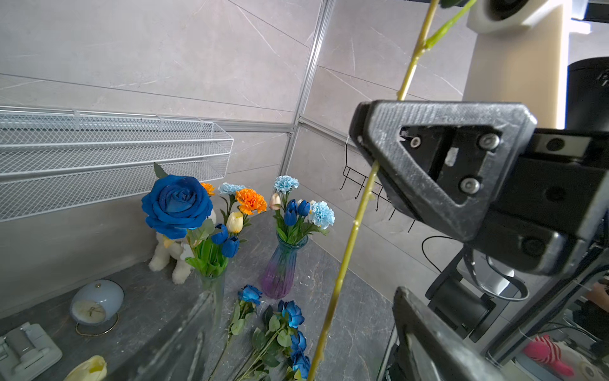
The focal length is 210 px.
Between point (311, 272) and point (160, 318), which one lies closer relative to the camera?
point (160, 318)

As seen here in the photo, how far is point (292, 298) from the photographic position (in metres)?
0.718

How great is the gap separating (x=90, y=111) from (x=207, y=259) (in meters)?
0.386

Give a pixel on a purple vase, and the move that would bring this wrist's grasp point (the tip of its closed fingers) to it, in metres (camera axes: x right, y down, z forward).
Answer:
[280, 274], offset (-0.075, 0.222, 0.580)

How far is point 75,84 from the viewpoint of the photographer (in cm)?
41.9

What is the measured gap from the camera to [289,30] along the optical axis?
2.477 ft

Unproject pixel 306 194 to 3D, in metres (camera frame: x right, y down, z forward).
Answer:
(0.013, 0.057, 1.063)

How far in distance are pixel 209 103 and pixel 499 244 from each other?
2.345 ft

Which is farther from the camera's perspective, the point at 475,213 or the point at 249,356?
the point at 249,356

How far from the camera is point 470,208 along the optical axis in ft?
0.347

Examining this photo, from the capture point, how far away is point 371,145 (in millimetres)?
93

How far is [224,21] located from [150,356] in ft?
2.322

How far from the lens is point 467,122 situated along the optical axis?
0.321 ft

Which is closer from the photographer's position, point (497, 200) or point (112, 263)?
point (497, 200)

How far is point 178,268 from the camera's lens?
2.092ft

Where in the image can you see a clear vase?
(211, 283)

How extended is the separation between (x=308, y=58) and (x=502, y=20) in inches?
34.36

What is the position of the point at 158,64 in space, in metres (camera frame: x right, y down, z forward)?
(-0.346, -0.263, 0.507)

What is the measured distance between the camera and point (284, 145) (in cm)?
103.9

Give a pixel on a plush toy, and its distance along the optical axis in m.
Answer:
(171, 254), 0.644 m

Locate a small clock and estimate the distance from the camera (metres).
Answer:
(95, 302), 0.457 metres
